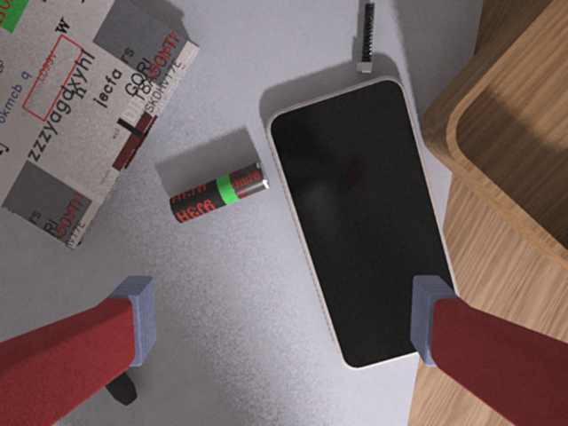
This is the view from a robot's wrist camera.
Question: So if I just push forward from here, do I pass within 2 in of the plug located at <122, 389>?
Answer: no

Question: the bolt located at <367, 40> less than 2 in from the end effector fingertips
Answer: no

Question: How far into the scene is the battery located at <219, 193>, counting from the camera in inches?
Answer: Roughly 9.5 in.

